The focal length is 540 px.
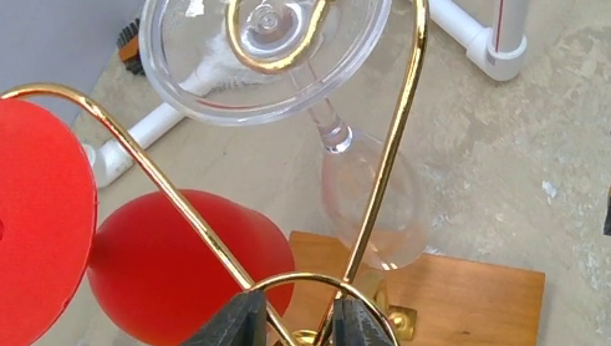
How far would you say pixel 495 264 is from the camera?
428 millimetres

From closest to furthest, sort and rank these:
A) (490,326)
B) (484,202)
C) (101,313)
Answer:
(490,326)
(484,202)
(101,313)

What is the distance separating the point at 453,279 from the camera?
1.416 ft

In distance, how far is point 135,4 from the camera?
65.3cm

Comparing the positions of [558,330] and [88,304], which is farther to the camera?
[88,304]

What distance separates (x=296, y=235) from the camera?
485 mm

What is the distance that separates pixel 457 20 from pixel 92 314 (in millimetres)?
451

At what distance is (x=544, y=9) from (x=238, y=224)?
428mm

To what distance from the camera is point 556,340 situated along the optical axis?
413 millimetres

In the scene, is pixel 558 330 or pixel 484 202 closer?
pixel 558 330

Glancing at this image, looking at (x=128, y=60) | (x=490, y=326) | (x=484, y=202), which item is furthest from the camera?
(x=128, y=60)

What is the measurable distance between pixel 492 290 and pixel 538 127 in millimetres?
160

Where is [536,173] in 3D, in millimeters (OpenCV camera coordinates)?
(205, 1, 465)

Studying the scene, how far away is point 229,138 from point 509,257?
294 mm

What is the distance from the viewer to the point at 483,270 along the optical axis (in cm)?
42.8

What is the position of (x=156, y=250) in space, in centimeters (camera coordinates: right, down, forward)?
(-5.7, 3.0, 20.7)

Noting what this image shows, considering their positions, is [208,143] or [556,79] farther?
[208,143]

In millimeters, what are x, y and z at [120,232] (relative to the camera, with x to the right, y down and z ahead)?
(-72, 23, 209)

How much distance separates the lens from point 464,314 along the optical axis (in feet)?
1.375

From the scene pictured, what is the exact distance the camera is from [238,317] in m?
0.113

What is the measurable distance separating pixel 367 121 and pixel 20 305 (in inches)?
16.29

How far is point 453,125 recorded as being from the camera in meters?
0.501

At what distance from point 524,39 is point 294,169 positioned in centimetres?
23.7
